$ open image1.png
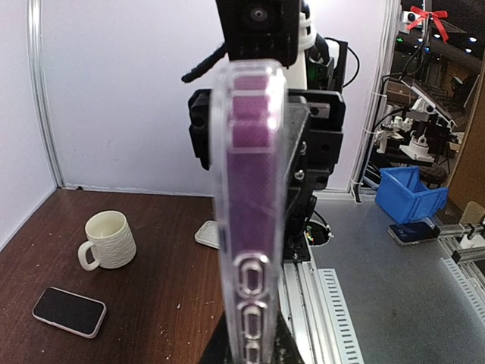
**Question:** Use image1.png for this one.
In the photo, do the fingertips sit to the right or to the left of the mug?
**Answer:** right

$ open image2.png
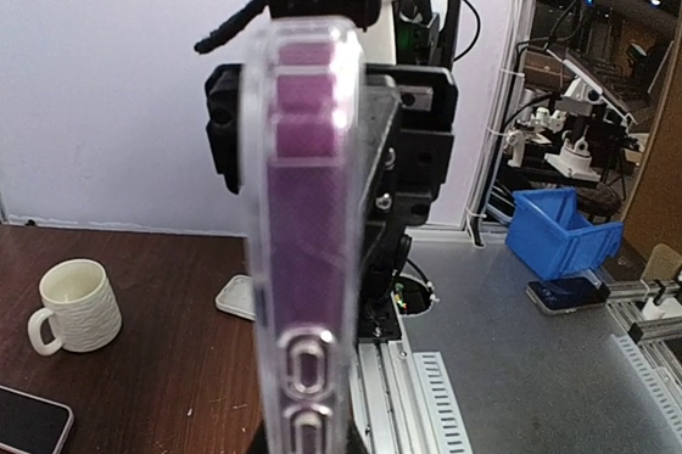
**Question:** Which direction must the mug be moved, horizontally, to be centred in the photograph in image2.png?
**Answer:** right

